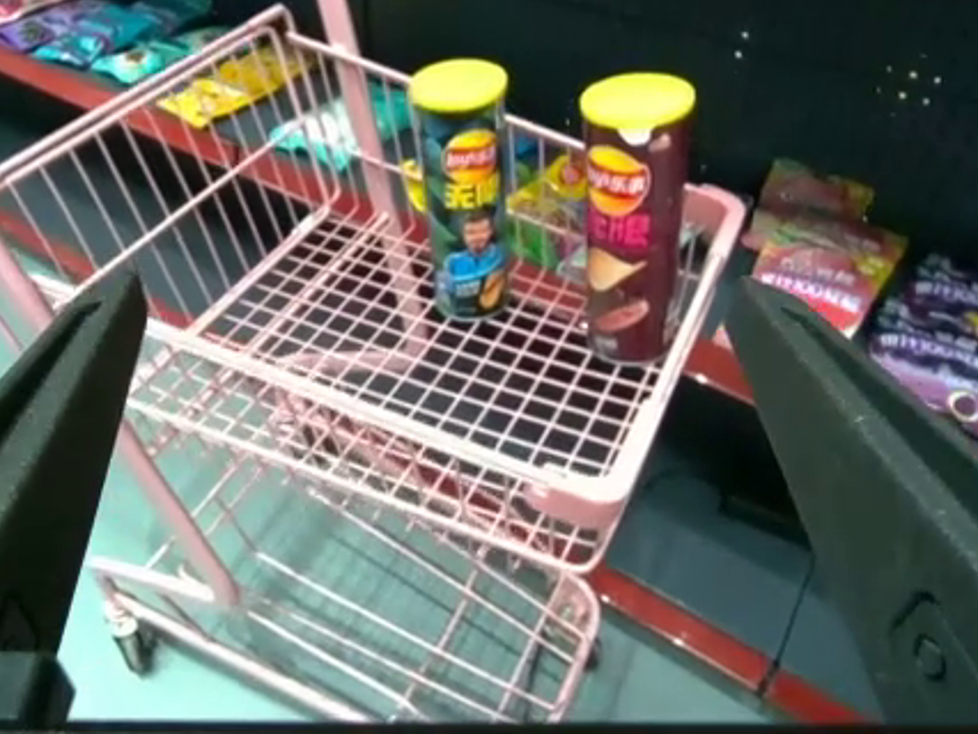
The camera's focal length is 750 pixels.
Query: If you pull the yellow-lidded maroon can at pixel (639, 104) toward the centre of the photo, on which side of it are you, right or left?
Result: left
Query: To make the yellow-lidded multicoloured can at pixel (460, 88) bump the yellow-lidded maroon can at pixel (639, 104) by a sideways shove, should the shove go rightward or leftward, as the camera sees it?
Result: rightward
